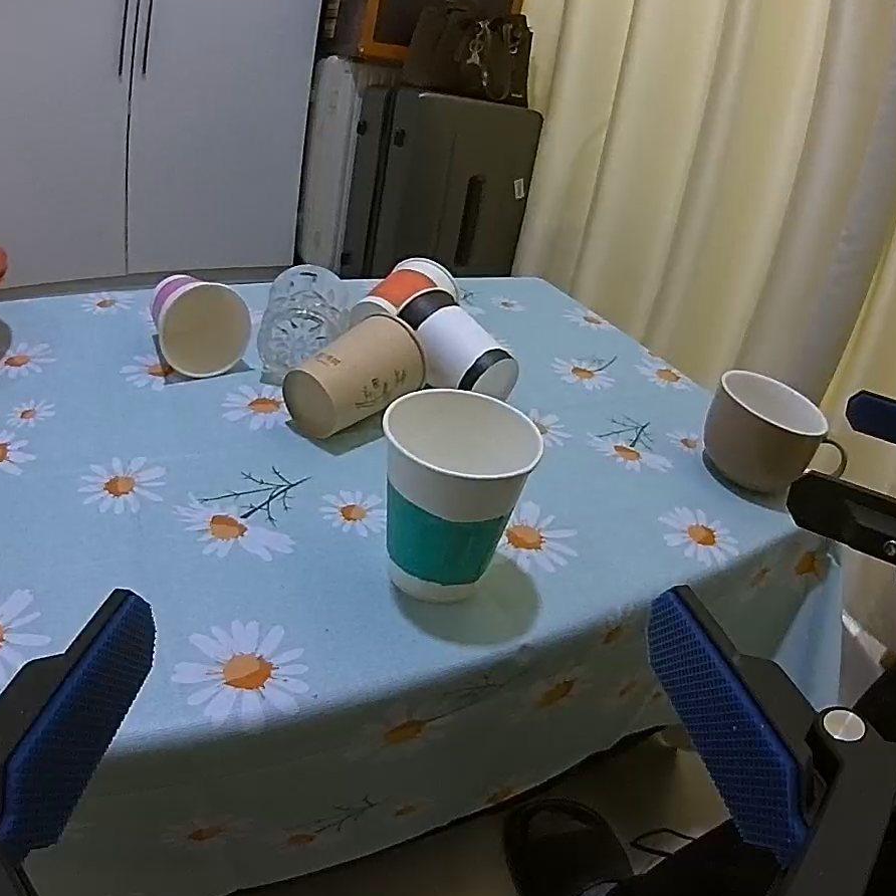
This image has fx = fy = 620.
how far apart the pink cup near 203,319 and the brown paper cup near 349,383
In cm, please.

13.8 cm.

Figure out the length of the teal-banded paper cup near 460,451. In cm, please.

10.4 cm.

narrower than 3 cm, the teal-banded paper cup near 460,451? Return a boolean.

False

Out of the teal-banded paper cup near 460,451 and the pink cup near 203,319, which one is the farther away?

The pink cup.

